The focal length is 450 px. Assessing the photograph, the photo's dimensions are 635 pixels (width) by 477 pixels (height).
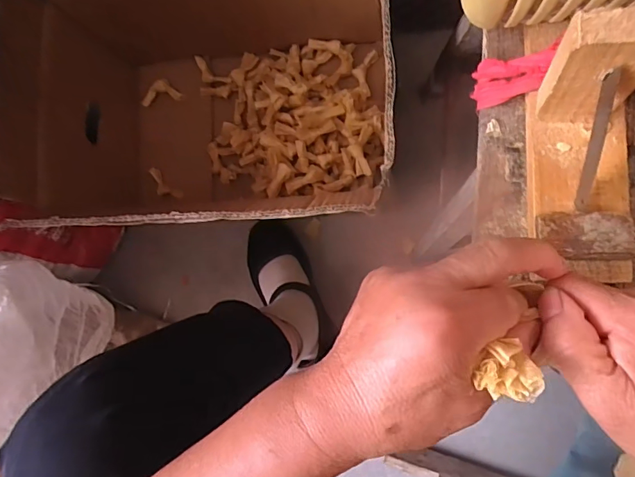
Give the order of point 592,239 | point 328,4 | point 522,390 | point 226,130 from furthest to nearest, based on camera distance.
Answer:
point 226,130 > point 328,4 > point 592,239 > point 522,390

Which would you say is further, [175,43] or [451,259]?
[175,43]

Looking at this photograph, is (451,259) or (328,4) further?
(328,4)

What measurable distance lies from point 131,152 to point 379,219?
0.410m

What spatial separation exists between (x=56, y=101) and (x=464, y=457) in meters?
0.731

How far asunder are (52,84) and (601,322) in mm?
662

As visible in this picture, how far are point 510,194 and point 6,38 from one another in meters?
0.583

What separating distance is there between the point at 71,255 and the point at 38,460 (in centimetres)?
50.4

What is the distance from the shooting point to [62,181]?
0.613 metres

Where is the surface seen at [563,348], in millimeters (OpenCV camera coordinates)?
(111, 49, 197)

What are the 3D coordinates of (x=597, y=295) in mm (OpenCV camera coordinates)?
(133, 27, 205)

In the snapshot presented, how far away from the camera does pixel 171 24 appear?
677 mm

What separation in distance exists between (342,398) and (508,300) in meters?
0.087

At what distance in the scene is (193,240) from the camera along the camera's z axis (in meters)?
0.732

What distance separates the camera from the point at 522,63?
295 millimetres

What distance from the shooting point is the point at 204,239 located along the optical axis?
0.731m

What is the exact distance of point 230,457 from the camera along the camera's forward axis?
215mm

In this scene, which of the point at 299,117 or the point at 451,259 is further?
the point at 299,117

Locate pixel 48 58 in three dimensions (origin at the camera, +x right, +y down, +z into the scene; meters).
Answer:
(-0.343, -0.232, 0.594)

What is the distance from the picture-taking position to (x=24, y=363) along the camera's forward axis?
0.450 m

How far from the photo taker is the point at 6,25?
0.540 metres

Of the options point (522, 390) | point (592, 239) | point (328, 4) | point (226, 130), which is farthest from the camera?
point (226, 130)

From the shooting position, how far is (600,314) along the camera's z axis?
20.1 centimetres
